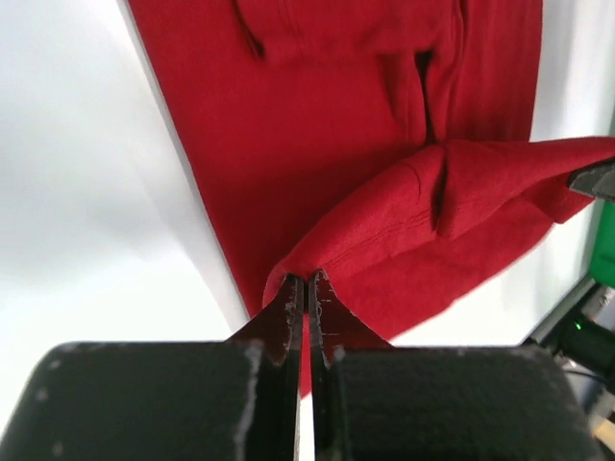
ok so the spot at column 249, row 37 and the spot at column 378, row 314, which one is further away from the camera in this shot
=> the spot at column 378, row 314
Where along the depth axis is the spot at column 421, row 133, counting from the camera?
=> 0.223 m
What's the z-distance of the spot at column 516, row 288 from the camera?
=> 0.393 m
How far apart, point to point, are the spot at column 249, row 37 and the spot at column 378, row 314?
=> 0.180 m
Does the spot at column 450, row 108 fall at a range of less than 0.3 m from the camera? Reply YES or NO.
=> YES
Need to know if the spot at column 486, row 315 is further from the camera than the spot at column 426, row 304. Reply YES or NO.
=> YES
